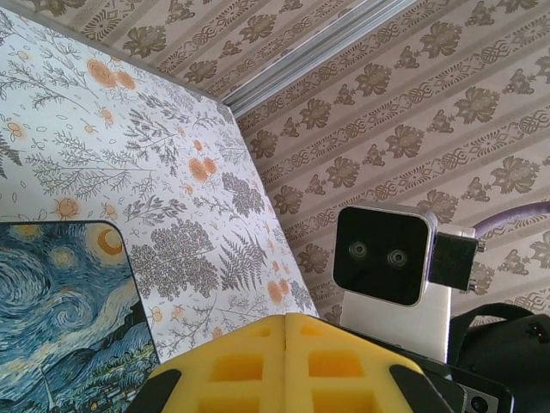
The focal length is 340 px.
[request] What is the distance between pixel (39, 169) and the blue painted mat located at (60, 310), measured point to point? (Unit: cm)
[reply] ~16.8cm
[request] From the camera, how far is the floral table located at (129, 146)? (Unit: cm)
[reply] ~41.4cm
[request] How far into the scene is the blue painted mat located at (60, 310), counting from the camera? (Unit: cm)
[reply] ~19.4cm
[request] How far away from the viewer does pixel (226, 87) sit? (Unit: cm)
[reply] ~73.1cm
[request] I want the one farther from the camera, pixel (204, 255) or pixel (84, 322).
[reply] pixel (204, 255)
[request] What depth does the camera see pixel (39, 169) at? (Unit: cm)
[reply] ~30.0cm
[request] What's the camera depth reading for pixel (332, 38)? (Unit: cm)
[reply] ~67.8cm
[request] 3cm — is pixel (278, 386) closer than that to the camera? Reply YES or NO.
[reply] NO
